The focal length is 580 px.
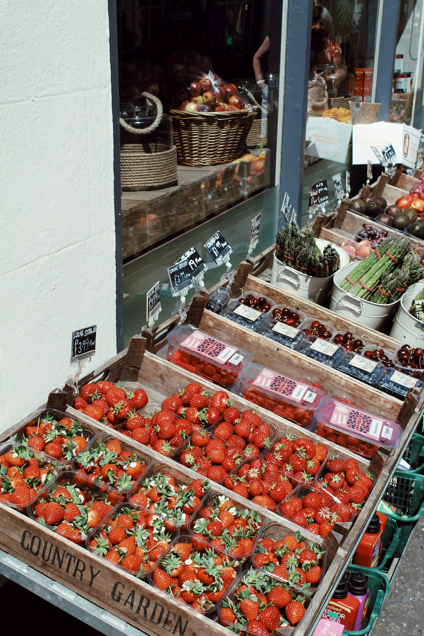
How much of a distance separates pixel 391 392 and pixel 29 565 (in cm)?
172

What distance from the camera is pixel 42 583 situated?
183 cm

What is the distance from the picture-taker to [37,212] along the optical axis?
2.37m

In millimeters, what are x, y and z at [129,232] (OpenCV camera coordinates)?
(-459, -478, 3268)

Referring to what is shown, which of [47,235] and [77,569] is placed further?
[47,235]

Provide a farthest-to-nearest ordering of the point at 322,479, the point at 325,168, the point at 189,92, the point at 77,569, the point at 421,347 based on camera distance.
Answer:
1. the point at 325,168
2. the point at 189,92
3. the point at 421,347
4. the point at 322,479
5. the point at 77,569

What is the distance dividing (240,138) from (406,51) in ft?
13.4

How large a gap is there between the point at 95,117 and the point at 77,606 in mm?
1930

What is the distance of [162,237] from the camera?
362 centimetres

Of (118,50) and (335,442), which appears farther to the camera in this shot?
(118,50)

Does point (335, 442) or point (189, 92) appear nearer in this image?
point (335, 442)

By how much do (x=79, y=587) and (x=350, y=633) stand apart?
1.14 m

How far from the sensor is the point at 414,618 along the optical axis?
297cm

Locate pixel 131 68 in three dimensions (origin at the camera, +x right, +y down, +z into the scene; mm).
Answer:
(-467, -1442, 3375)

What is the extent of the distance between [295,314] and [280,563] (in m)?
1.58

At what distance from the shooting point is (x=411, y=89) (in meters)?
7.37

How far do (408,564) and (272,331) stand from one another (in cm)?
158

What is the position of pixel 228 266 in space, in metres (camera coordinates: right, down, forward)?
(0.09, -0.29, 3.30)

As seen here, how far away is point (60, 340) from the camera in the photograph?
107 inches

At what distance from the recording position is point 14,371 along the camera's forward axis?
2490 mm

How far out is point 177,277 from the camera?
9.18ft

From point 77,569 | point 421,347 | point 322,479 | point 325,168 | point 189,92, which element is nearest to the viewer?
point 77,569

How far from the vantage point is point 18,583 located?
1854 millimetres
